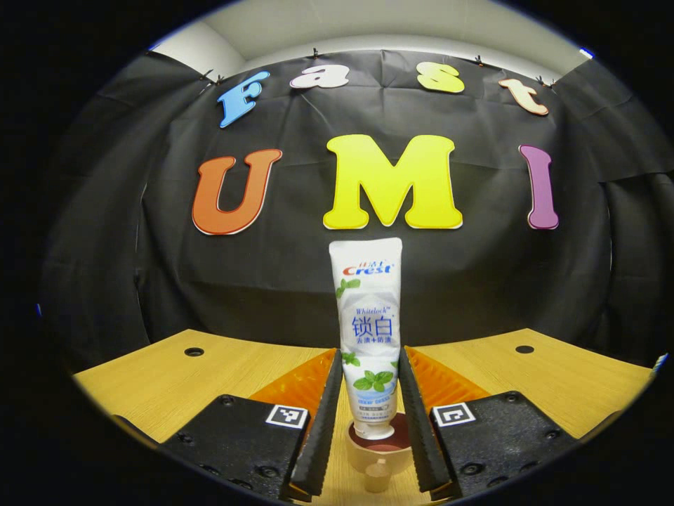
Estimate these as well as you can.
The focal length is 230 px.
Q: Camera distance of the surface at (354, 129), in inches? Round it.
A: 22 in
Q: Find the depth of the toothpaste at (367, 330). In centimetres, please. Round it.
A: 12 cm
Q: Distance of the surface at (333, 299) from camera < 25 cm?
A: No
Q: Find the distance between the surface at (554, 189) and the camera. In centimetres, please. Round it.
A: 41 cm
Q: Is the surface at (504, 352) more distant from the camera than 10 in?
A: Yes
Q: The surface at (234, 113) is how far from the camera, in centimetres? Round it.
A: 60 cm
